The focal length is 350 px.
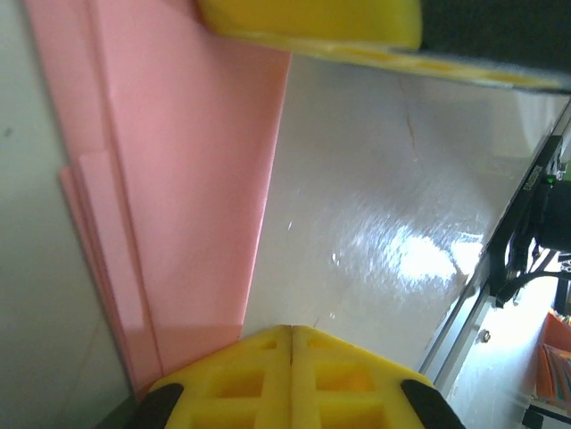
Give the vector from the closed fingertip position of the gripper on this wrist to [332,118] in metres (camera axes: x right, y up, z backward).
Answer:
(0.011, 0.061, -0.003)

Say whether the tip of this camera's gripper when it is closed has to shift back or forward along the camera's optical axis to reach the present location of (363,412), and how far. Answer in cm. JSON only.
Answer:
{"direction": "back", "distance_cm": 3.4}

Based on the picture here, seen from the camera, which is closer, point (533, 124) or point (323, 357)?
point (323, 357)

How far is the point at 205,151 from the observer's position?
0.070 meters

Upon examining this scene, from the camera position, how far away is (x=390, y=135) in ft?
0.397

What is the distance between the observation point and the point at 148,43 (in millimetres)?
58

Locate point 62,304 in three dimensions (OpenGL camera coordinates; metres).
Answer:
(-0.036, -0.014, -0.056)

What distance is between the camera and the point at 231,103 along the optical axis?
7.2 cm

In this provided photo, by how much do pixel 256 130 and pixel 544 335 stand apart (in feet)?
2.407

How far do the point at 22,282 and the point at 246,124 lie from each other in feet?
0.160

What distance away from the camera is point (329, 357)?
0.073 metres

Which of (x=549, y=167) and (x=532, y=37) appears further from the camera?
(x=549, y=167)

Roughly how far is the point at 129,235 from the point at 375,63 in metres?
0.054

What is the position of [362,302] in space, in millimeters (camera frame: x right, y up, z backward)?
(28, -32, -127)

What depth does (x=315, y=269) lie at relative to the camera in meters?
0.103

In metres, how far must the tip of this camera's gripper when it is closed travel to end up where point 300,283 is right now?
0.016

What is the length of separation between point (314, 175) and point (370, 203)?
0.033m

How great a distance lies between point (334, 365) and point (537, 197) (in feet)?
0.998

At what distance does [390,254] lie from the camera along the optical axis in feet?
0.448

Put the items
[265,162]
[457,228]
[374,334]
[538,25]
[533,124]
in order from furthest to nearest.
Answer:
1. [533,124]
2. [457,228]
3. [374,334]
4. [265,162]
5. [538,25]

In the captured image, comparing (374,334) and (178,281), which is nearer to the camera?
(178,281)

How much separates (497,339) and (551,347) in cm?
38.2

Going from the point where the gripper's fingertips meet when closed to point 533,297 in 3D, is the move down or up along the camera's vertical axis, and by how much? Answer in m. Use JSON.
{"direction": "down", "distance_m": 0.072}

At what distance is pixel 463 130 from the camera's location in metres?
0.172

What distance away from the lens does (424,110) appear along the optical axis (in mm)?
137

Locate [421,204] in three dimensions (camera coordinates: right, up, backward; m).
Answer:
(0.058, 0.004, -0.150)

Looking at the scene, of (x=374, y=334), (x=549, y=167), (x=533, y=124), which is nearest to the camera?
(x=374, y=334)
